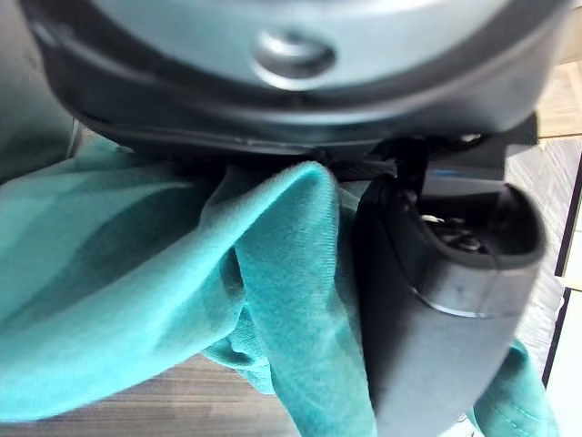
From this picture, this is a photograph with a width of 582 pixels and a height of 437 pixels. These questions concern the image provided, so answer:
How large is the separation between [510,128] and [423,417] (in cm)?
6.9

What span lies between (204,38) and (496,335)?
0.239ft

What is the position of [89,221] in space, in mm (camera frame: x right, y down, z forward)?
(-48, -3, 61)

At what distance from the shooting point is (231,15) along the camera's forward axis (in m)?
0.035

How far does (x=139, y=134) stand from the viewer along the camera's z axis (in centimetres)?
5.5

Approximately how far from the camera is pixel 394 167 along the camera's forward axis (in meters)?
0.069

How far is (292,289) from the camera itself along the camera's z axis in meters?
0.057

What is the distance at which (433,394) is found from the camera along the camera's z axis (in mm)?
63

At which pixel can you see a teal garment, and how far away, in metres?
(137, 272), 0.055 metres

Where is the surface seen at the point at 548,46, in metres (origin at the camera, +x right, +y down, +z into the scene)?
(0.035, -0.026, 0.037)

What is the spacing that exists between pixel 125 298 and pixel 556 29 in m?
0.082

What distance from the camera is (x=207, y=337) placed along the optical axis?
2.53 inches

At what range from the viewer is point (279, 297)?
5.8cm

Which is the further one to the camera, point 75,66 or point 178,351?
point 178,351

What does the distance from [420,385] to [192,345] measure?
0.053m

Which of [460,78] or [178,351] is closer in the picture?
[460,78]

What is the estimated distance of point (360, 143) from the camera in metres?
0.055
